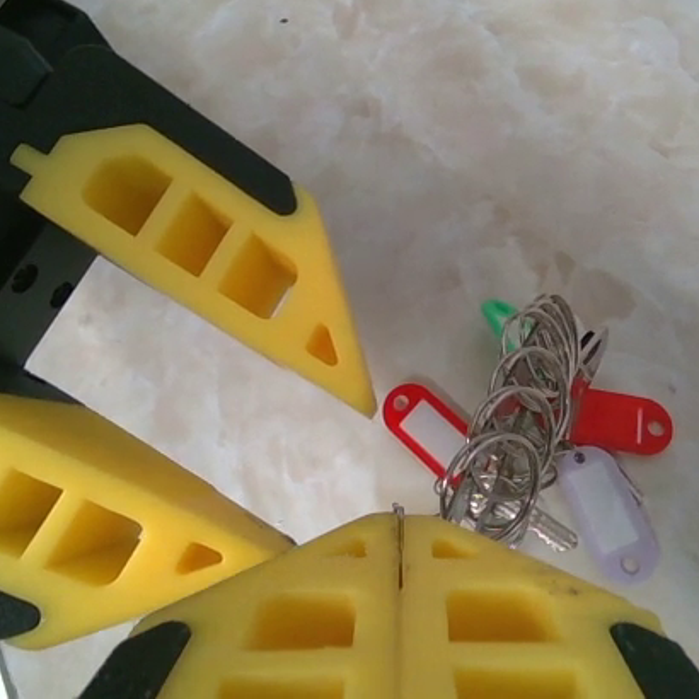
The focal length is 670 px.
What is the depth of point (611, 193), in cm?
29.3
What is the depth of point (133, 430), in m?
0.295
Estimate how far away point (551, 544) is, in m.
0.242
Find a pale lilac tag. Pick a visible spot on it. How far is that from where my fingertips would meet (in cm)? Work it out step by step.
Where the fingertips would meet: pixel (403, 550), depth ≈ 9.3 cm
Pale lilac tag: pixel (609, 515), depth ≈ 24.0 cm
Forward = object depth - fingertip depth = 24.0 - 9.3 = 14.7 cm
Right of the fingertips ≈ 7.5 cm
Down from the fingertips ≈ 4.3 cm
Straight-line distance = sqrt(forward^2 + right^2 + down^2) = sqrt(14.7^2 + 7.5^2 + 4.3^2) = 17.1 cm
